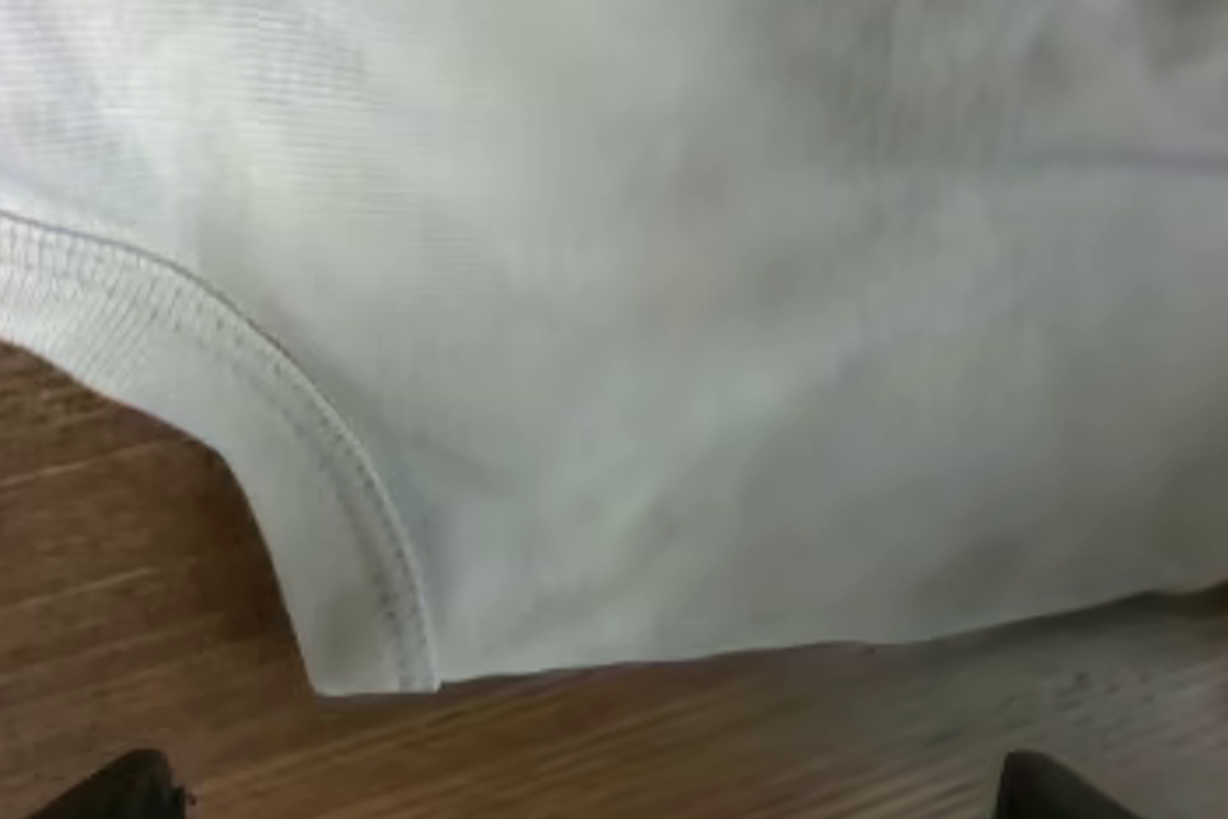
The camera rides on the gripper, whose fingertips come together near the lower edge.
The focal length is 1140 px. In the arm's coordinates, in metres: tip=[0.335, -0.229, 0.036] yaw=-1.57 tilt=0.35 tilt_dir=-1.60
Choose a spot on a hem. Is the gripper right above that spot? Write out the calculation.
Hem: pixel (316, 474)
Where the gripper would land: (458, 520)
Error right in the image: about -0.015 m
Error up in the image: about 0.009 m
Image right, in the arm's axes = (cos(yaw), sin(yaw)) = (cos(-1.57), sin(-1.57)) = (0.001, -1.000)
Image up, in the arm's axes = (-sin(yaw), cos(yaw)) = (1.000, 0.001)
Move = error right * image right + error up * image up = -0.015 * (0.001, -1.000) + 0.009 * (1.000, 0.001) = (0.009, 0.015) m
New position = tip + move = (0.335, -0.229) + (0.009, 0.015) = (0.344, -0.214) m
Length of the move = sqrt(0.009^2 + 0.015^2) = 0.017 m
Lined up (within 0.02 m)? 0.017 < 0.02, so yes
